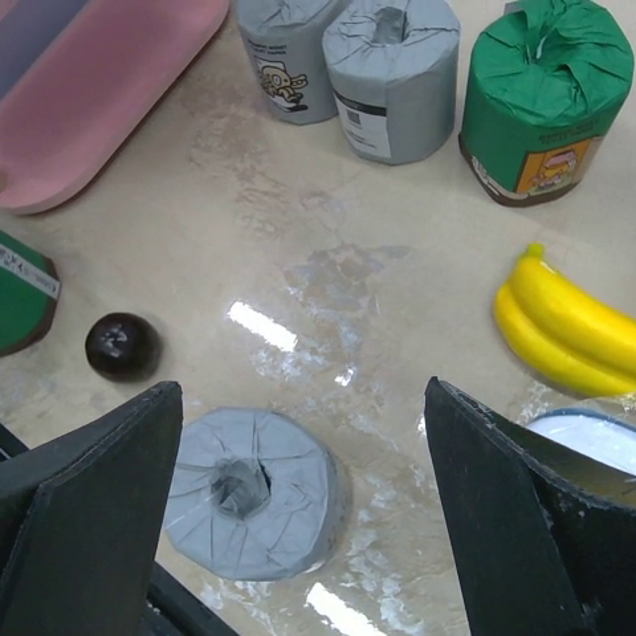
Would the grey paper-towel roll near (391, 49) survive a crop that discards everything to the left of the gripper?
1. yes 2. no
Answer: 1
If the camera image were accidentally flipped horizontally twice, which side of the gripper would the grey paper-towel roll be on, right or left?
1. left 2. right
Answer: 2
